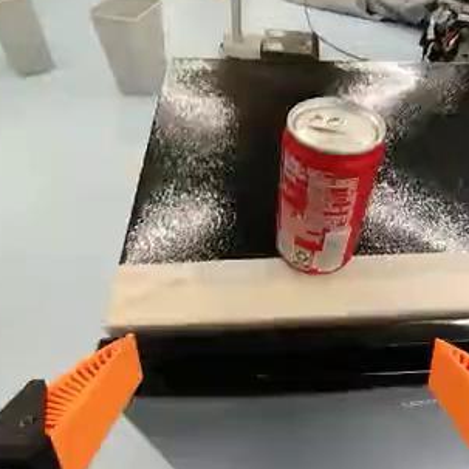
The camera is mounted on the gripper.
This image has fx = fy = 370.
Lengthwise, the red can near 328,186 comes in at around 11.3 cm.
In this image, the depth of the pale wooden strip near 429,287 is roughly 26.8 cm.
The span of the red can near 328,186 from edge to edge is 5.6 cm.
Along the camera's viewing axis, the red can near 328,186 is 20.8 cm out.
